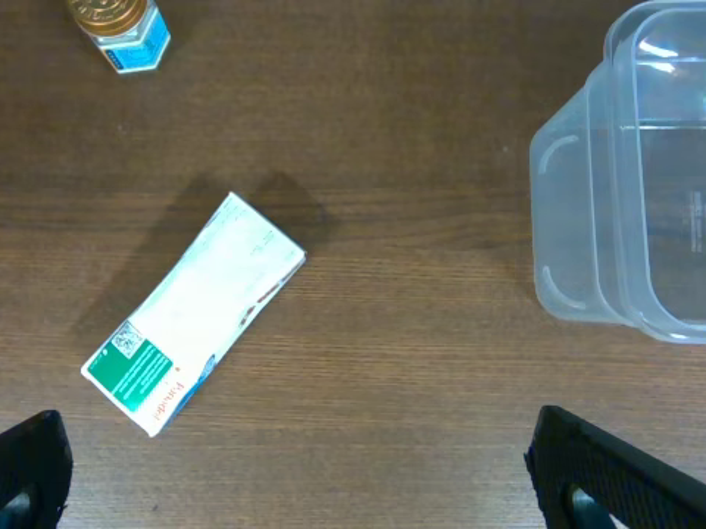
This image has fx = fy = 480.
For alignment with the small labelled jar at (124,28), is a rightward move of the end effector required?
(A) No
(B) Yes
A
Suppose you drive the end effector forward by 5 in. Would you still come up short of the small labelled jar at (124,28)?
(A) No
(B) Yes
B
